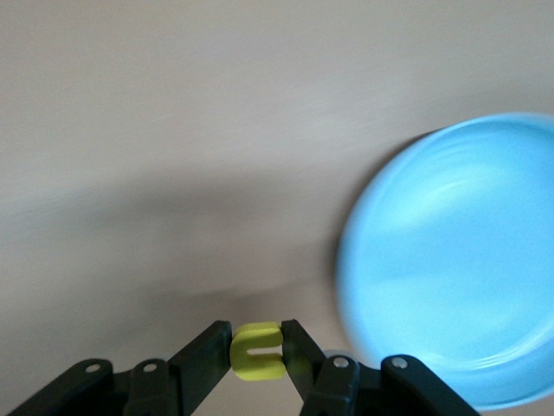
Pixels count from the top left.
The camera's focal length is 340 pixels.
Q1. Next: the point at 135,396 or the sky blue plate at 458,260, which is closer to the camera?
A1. The point at 135,396.

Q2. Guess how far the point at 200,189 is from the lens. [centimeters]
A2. I'd estimate 22.4 centimeters.

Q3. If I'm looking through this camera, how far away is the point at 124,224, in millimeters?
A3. Maybe 224 millimeters.

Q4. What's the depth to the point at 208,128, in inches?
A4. I'd estimate 8.6 inches.

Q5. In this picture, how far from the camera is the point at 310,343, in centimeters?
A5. The depth is 12.8 centimeters.

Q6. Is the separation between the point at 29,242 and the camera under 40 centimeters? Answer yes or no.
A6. yes

